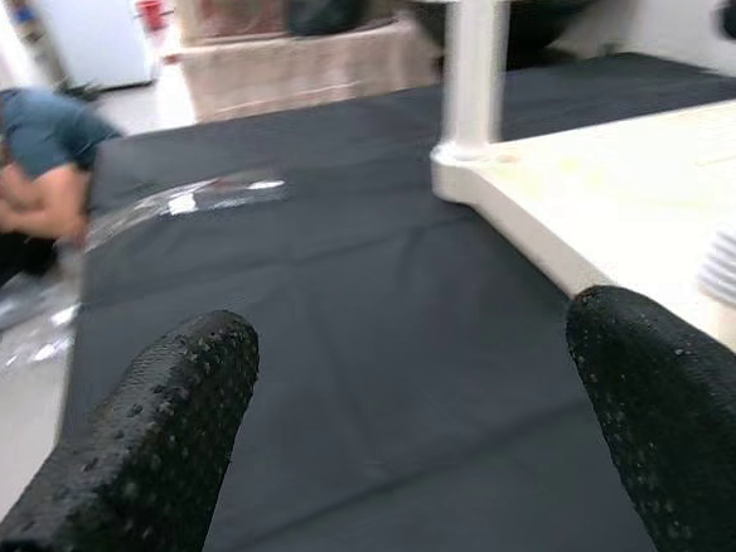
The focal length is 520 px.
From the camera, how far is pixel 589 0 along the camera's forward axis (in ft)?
2.662

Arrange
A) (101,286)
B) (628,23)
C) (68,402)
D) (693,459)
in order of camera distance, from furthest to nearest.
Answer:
(628,23) → (101,286) → (68,402) → (693,459)

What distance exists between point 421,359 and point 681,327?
198 mm

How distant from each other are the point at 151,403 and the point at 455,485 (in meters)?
0.172

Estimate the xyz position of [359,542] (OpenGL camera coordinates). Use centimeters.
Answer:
(-0.3, -10.2, -19.5)

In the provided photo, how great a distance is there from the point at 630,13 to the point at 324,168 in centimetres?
67.5

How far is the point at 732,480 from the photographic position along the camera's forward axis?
0.059 metres

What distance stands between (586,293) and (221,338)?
0.224 feet

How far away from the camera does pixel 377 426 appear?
0.238 meters

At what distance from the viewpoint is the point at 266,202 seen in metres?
0.440

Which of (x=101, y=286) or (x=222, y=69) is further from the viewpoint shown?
(x=222, y=69)

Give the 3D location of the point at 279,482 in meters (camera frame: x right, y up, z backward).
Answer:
(-0.038, -0.088, -0.219)

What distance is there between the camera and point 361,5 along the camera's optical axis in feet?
3.397

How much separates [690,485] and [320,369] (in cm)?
21.8

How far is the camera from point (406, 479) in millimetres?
215

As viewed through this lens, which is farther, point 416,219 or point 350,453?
point 416,219

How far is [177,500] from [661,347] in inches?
2.81

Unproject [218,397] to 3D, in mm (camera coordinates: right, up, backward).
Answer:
(-23, -19, -80)

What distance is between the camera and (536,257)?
33.3cm

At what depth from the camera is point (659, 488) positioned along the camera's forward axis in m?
0.071

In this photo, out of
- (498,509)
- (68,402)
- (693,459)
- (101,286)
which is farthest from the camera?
(101,286)

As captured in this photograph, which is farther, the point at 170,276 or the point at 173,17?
the point at 173,17

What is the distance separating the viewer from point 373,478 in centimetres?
21.7
